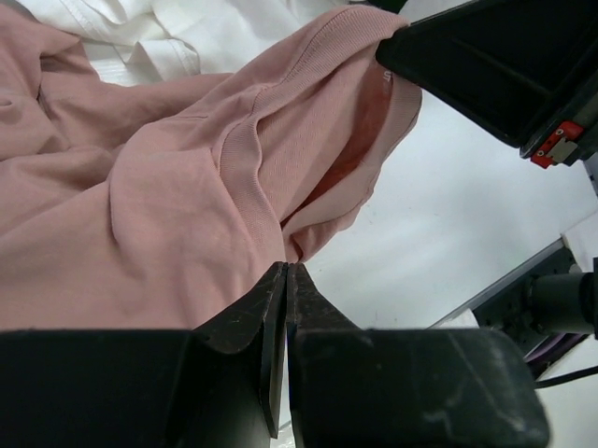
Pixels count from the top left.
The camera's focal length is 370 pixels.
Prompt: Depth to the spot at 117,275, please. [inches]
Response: 7.1

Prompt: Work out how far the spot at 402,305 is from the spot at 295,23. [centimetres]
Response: 27.0

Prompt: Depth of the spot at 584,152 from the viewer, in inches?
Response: 5.5

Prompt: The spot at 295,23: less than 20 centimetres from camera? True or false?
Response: False

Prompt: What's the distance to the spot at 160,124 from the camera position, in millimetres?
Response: 213

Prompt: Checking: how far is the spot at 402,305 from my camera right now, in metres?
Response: 0.341

